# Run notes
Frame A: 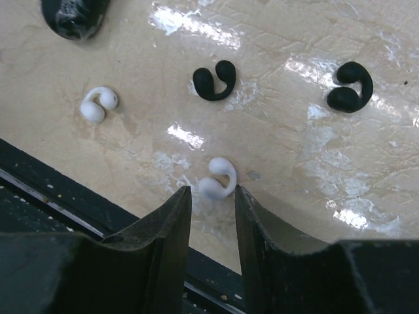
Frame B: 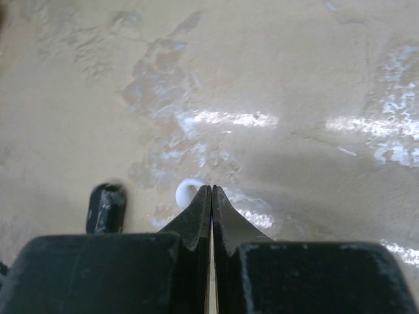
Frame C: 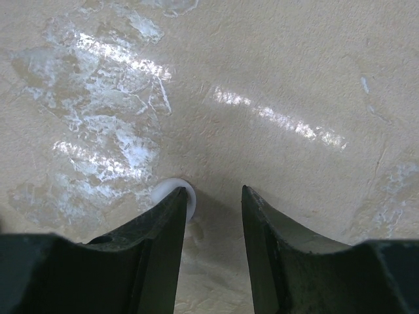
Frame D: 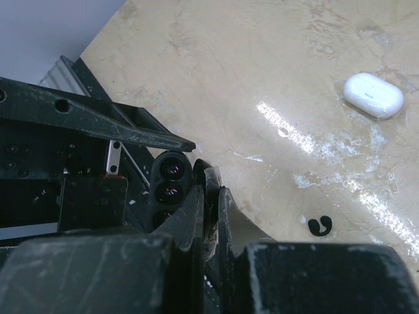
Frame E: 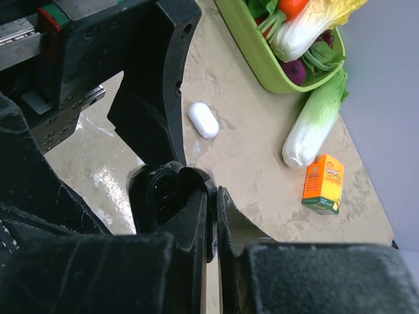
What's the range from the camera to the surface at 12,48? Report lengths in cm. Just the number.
7.3
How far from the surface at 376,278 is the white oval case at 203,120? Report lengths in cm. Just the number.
42.0
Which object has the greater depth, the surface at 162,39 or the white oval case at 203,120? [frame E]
white oval case at 203,120
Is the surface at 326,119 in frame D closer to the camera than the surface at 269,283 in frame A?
No
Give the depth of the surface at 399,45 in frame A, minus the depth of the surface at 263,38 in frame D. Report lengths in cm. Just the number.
-26.2
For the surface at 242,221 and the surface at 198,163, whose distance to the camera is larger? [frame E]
surface at 198,163
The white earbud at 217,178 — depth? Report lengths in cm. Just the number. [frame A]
17.6
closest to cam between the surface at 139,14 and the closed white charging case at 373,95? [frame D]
closed white charging case at 373,95
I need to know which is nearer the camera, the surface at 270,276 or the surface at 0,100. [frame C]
surface at 270,276
